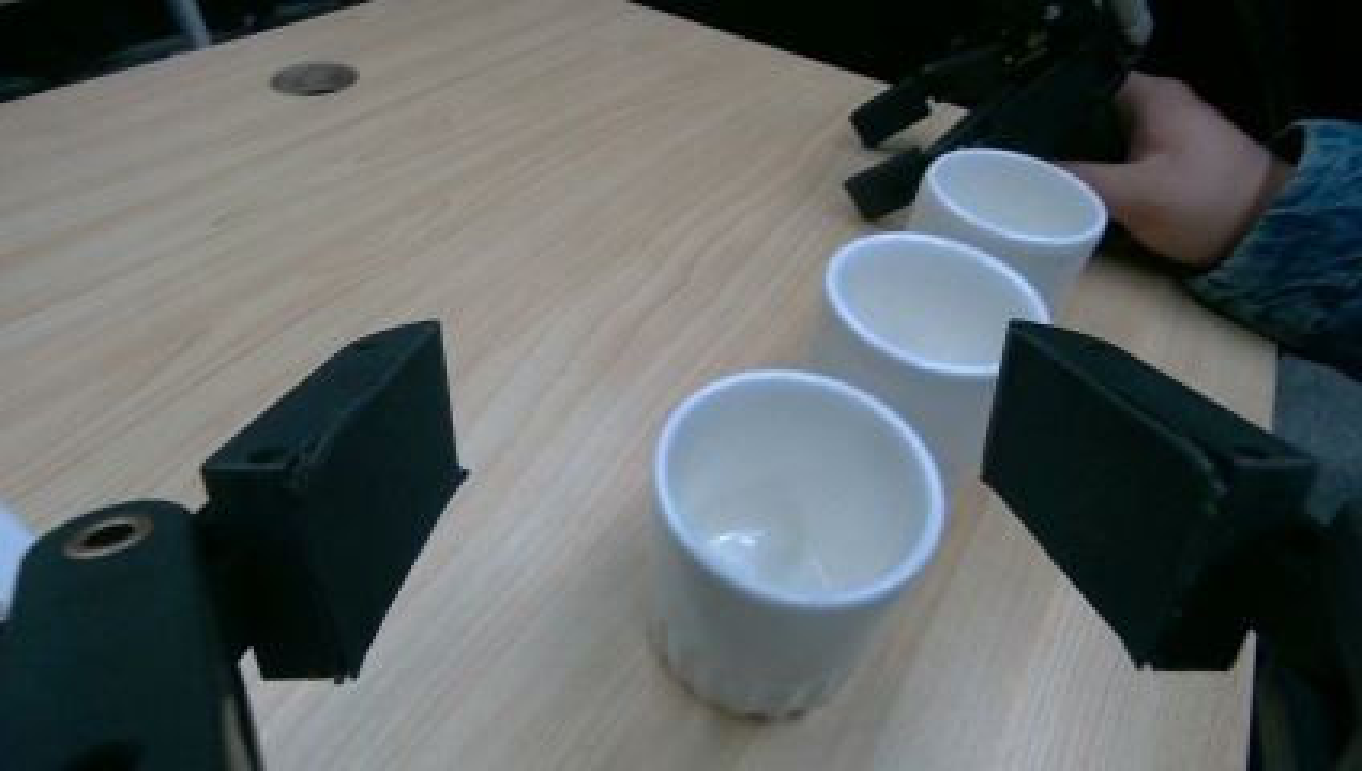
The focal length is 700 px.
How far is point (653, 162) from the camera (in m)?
0.377
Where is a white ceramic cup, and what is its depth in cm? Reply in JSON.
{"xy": [801, 509], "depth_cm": 19.4}
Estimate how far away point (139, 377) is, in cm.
24.7
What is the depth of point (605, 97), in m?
0.429
